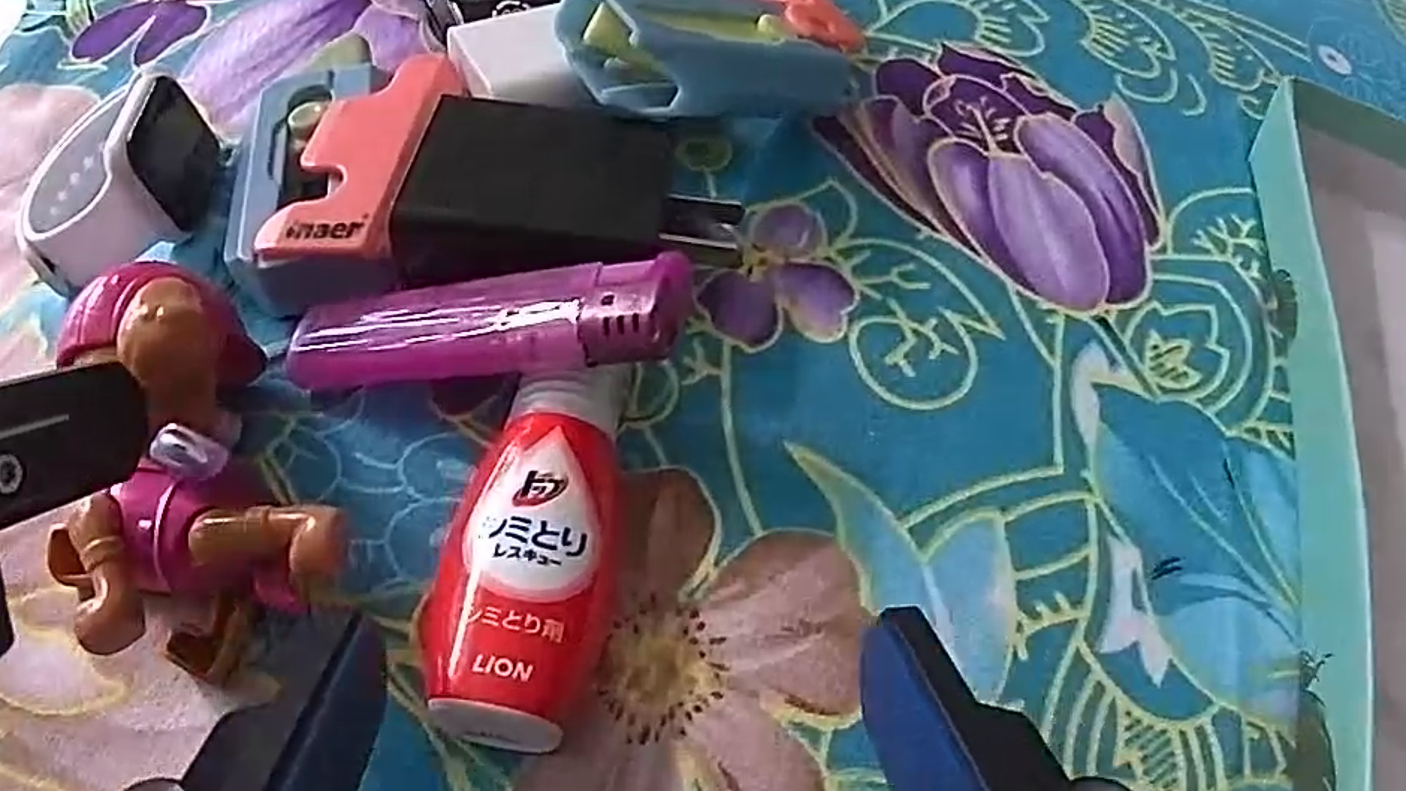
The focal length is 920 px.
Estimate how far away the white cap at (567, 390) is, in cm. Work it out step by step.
Physical span: about 1.9 cm
Edges: (519, 382), (625, 401)
Apparent span = sqrt((625 - 519)^2 + (401 - 382)^2) = 108 px
Depth = focal length * physical span / apparent span = 920 * 1.9 / 108 = 16.2 cm
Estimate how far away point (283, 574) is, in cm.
14.0
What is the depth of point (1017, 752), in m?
0.082
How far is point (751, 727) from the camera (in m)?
0.137
